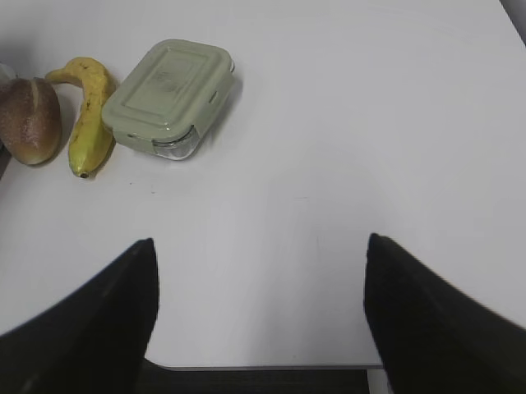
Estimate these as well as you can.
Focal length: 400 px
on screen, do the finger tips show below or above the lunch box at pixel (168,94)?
below
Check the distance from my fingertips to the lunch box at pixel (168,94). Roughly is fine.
33 centimeters
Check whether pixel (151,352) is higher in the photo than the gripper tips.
no
